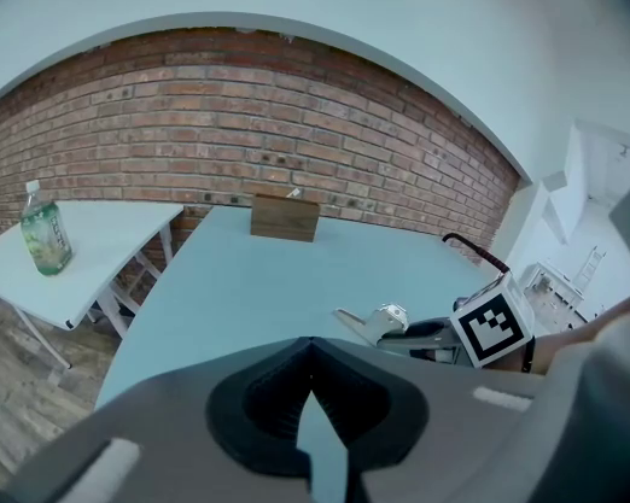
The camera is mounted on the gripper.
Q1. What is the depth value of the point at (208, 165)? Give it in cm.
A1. 56 centimetres

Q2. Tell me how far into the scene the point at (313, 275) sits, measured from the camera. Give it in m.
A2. 0.40 metres

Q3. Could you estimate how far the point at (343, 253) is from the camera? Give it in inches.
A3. 21 inches

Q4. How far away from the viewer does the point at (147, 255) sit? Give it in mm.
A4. 644 millimetres

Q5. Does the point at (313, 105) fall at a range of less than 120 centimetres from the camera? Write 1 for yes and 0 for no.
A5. 1

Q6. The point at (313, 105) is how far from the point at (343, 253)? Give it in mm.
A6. 531 millimetres

